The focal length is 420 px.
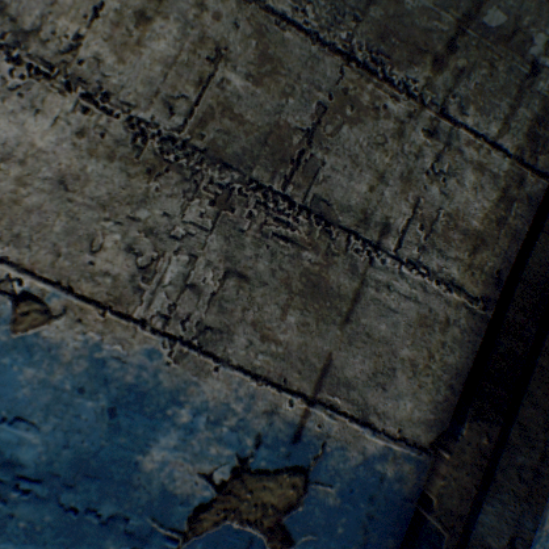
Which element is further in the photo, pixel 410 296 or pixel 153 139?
pixel 410 296

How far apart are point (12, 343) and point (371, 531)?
803 mm

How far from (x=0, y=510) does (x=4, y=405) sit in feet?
0.60

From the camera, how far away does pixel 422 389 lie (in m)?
0.96

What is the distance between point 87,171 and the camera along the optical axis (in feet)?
2.51

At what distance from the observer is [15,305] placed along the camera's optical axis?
2.49 ft

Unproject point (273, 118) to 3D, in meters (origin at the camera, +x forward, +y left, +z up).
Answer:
(0.83, 0.00, 0.32)

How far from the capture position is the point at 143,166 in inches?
31.0

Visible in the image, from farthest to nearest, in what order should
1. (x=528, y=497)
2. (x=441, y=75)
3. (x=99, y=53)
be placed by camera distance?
1. (x=528, y=497)
2. (x=441, y=75)
3. (x=99, y=53)

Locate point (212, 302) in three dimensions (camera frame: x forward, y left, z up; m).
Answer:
(0.84, 0.12, -0.05)

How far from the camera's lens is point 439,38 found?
2.81ft

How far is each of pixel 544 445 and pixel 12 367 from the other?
1.10 metres

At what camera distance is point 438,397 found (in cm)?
97

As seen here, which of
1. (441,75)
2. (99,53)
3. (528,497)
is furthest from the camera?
(528,497)

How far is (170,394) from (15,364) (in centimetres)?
28

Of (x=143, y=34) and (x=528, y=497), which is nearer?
(x=143, y=34)

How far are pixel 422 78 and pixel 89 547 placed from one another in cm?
113

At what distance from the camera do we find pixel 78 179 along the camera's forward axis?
762 millimetres

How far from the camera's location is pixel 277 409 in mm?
886

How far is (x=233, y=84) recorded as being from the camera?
2.64 feet

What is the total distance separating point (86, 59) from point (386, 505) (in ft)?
3.56

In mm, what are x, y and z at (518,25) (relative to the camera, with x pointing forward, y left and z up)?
(866, -528, 541)

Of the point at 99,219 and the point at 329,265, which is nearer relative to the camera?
the point at 99,219
